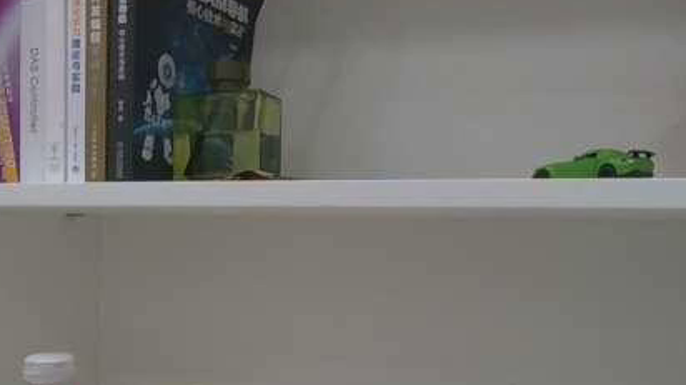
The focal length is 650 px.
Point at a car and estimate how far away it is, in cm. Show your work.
Position in the image: (595, 164)
Opposite edges: (541, 165), (656, 162)
Apparent size = √((656 − 541)² + (165 − 162)²) = 115 px
True size ≈ 7.5 cm
Depth = focal length × true size ÷ apparent size = 650 × 7.5 ÷ 115 = 42.4 cm
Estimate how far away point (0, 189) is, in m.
0.511
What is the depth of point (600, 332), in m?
0.612
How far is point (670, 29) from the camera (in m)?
0.586
